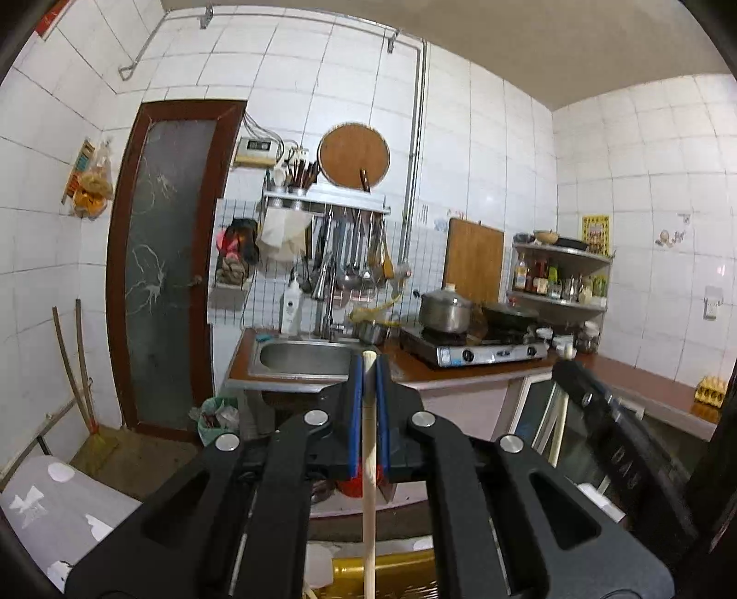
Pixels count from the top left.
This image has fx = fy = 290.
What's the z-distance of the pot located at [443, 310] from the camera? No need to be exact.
115 cm.
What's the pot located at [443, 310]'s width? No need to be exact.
22 cm.
